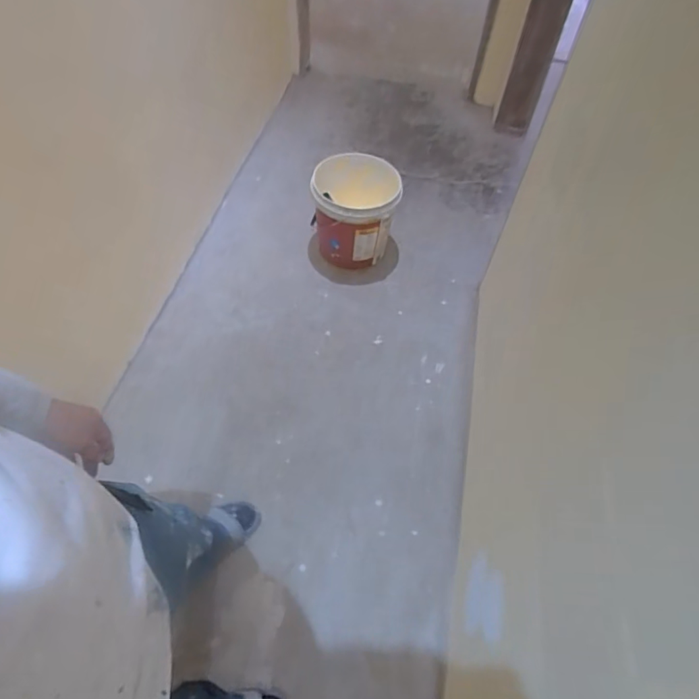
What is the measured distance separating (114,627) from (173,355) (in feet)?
4.460

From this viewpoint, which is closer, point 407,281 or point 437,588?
point 437,588

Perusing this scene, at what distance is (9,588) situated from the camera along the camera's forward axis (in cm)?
22.8

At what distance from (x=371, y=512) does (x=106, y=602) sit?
1095 millimetres

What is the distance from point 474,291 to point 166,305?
40.30 inches

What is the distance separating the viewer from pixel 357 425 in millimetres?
1469

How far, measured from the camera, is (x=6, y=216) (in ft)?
4.231

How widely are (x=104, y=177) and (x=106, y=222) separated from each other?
0.127m

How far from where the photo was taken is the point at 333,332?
1622mm

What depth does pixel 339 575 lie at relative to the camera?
124.5cm

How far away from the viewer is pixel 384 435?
4.763 feet

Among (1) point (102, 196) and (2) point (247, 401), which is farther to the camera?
(2) point (247, 401)

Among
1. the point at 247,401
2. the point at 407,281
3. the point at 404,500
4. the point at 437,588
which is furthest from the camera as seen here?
the point at 407,281

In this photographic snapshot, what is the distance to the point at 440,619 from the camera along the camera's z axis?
1154mm

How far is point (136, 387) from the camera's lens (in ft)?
4.998

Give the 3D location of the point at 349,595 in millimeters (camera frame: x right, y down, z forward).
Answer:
(1, 591, 1212)

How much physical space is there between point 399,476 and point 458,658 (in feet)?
1.466

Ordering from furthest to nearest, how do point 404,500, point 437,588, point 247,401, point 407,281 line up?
point 407,281 → point 247,401 → point 404,500 → point 437,588

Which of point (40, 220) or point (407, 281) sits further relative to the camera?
point (407, 281)

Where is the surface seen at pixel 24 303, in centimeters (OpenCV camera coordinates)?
(-89.2, -12.7, 138.6)

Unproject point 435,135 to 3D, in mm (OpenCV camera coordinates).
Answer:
(349, -869, 2047)

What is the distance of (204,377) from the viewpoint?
5.069ft

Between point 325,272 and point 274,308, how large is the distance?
0.716 feet
